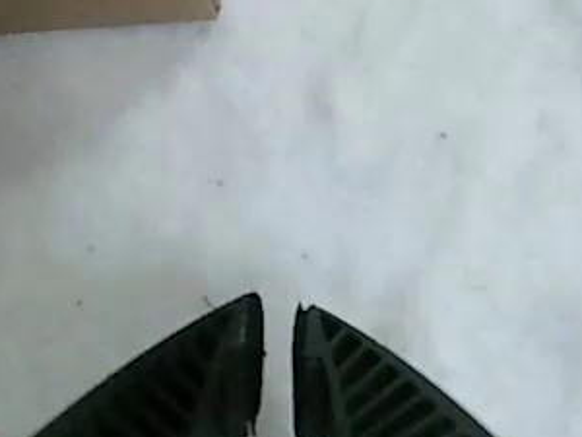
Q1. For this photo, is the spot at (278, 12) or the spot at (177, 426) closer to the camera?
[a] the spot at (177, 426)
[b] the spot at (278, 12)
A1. [a]

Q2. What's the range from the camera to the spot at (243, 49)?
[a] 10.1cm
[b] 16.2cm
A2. [b]

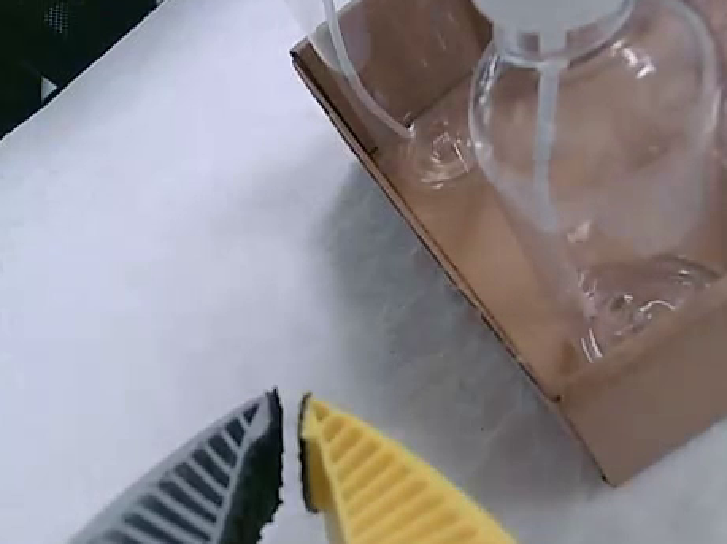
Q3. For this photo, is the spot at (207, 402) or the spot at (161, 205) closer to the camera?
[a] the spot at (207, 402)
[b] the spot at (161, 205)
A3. [a]

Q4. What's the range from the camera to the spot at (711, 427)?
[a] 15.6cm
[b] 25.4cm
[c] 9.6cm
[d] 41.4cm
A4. [a]

